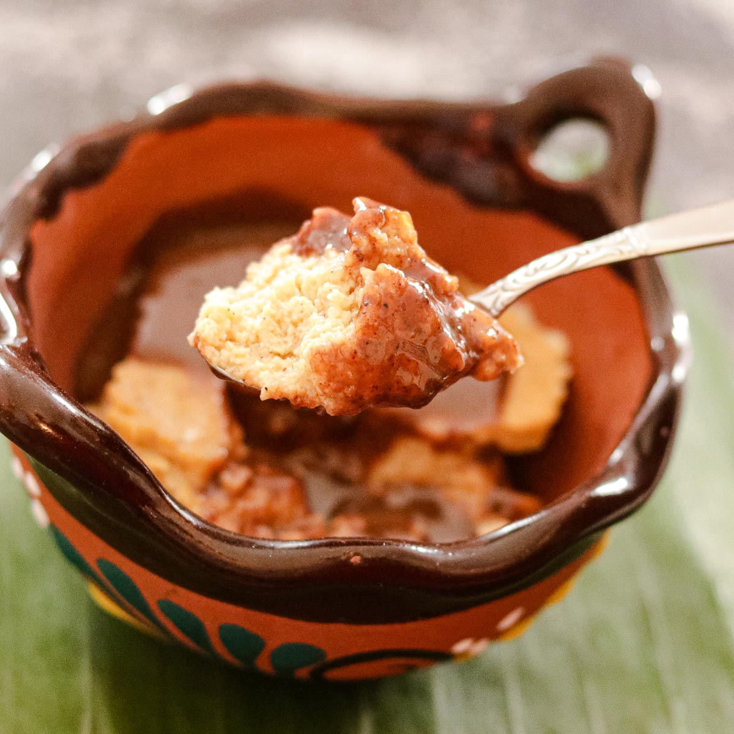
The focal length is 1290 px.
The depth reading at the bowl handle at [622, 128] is 26 cm.
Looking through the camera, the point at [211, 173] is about 28 cm away.
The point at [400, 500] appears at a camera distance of 26 cm.
